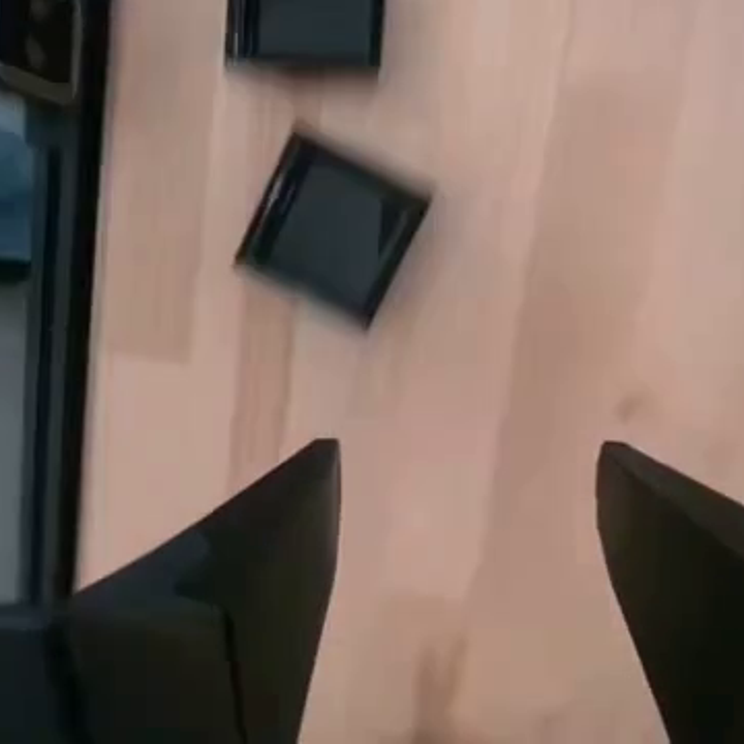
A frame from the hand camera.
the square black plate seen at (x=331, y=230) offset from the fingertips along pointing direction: 18.5 cm.
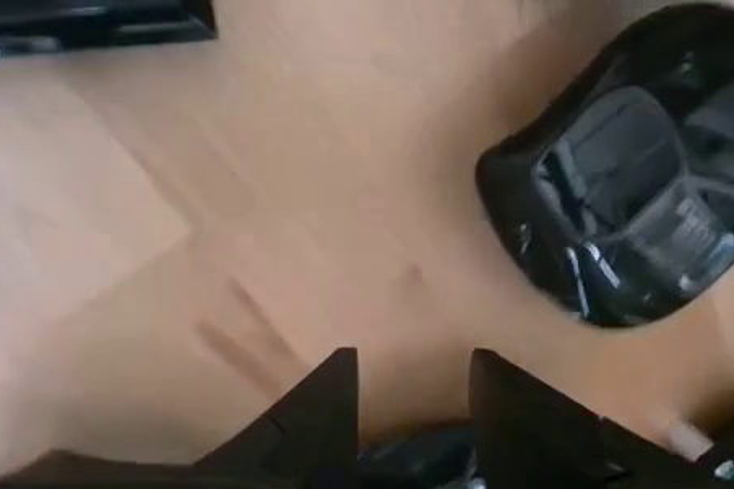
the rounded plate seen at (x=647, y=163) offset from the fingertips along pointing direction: 4.1 cm.
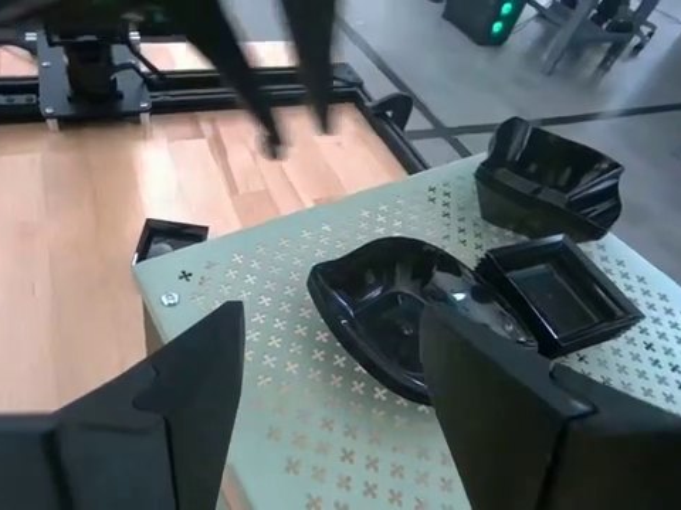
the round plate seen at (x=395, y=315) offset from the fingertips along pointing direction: 11.5 cm.
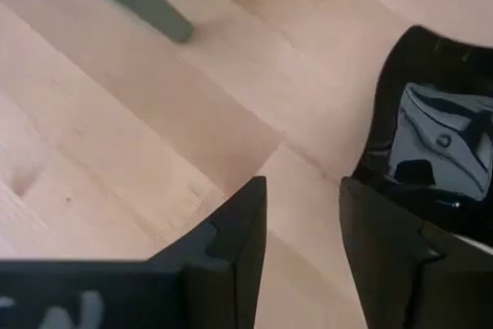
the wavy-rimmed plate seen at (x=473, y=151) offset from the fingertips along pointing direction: 5.9 cm.
